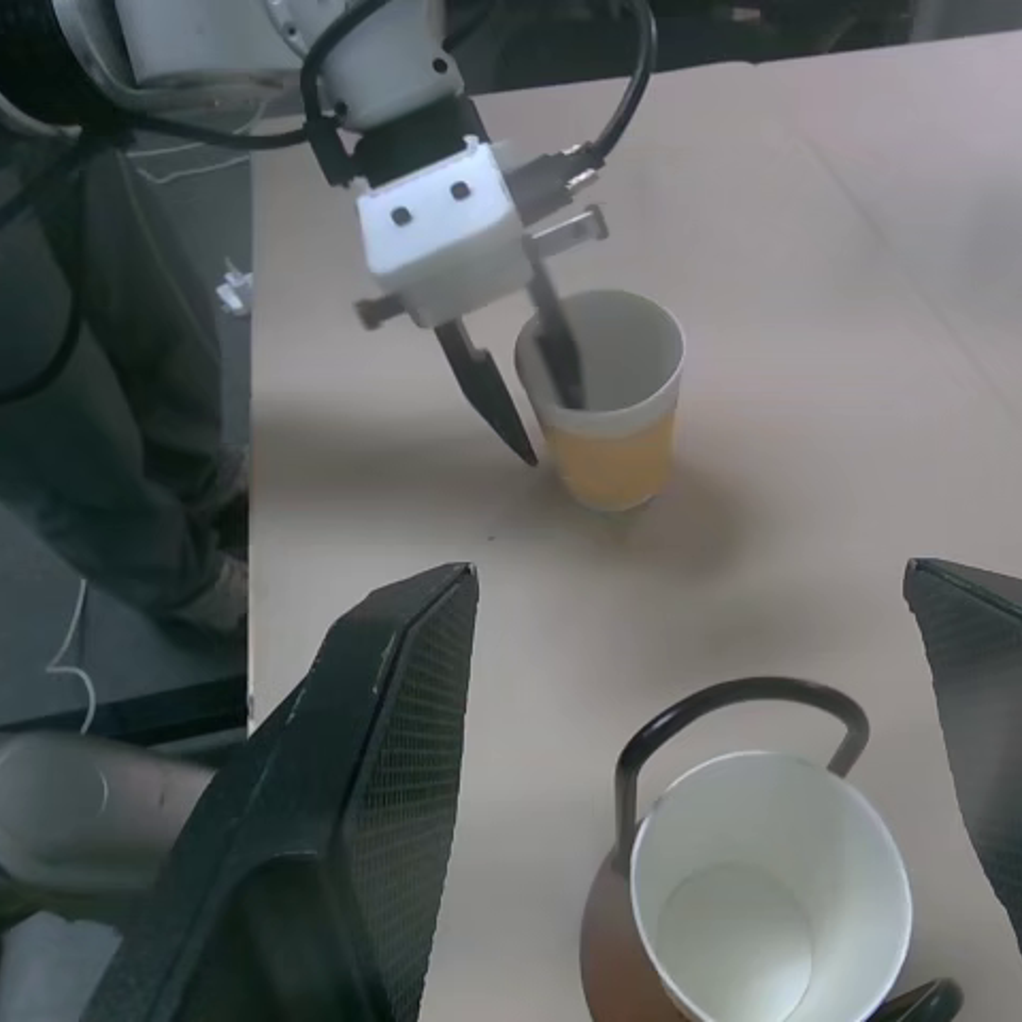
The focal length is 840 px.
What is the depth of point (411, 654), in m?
0.075
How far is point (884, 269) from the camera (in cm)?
52.3
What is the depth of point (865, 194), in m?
0.569
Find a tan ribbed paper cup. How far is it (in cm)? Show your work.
Pixel: (612, 446)
Opposite edges: (584, 504), (605, 290)
Size in pixels = √((605 − 584)² + (504 − 290)²) = 215 px
Actual size ≈ 9.9 cm
Distance from the camera = focal length × actual size / size in pixels = 840 × 9.9 / 215 = 38.7 cm
